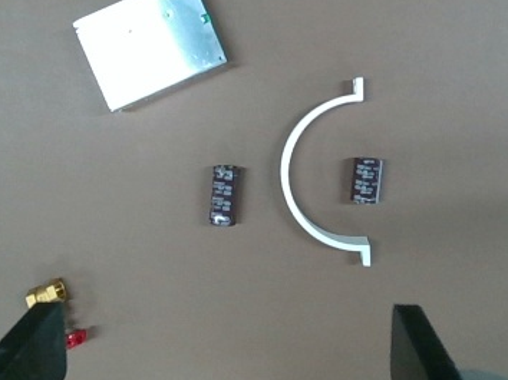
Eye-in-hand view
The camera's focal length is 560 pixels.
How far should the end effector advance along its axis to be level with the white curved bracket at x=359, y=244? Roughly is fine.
About 42 cm
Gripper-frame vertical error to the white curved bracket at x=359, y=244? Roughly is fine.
Down by 10 cm
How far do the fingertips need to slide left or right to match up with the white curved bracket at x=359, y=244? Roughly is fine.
Right by 11 cm
